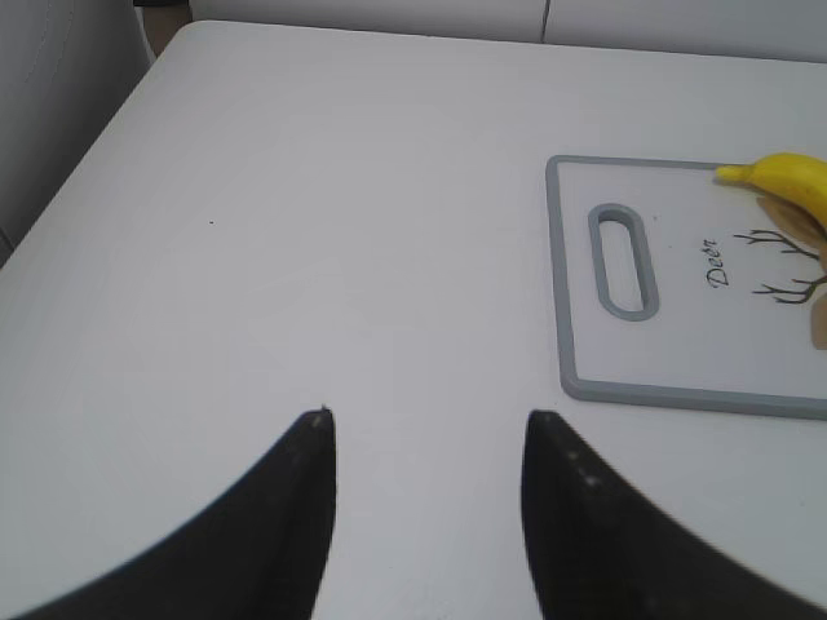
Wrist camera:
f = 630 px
How far off is the handle at pixel column 610, row 212 from the hand's fingertips? Distance from the fingertips to the handle at pixel column 610, row 212: 404 millimetres.
